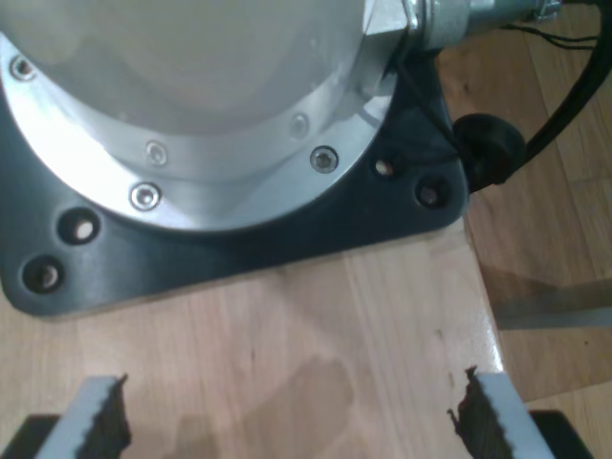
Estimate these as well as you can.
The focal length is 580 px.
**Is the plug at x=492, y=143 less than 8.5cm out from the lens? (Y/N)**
N.

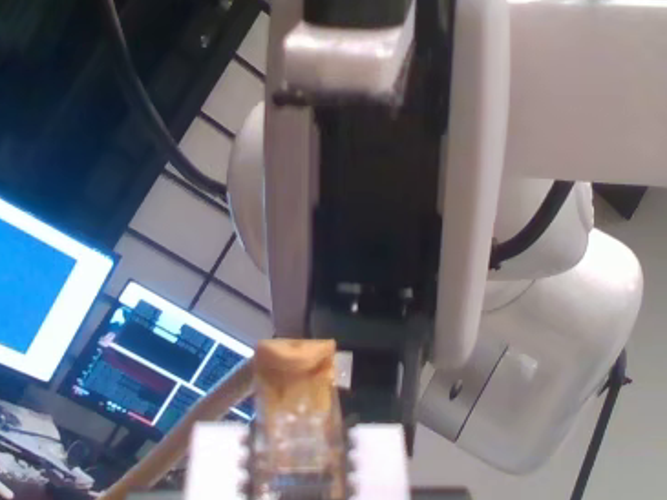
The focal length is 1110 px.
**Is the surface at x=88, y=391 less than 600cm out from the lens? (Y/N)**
Y.

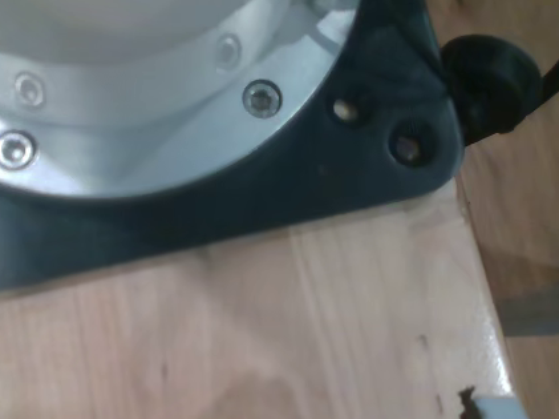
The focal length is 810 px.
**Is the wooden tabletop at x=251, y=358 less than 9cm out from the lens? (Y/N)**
N.

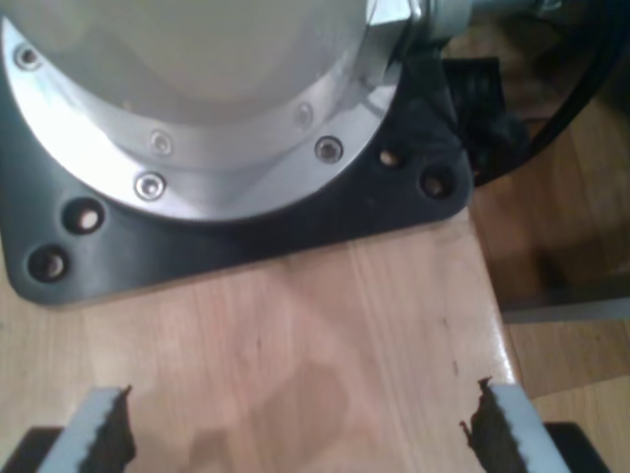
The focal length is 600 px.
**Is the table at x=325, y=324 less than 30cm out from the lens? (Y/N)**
Y.

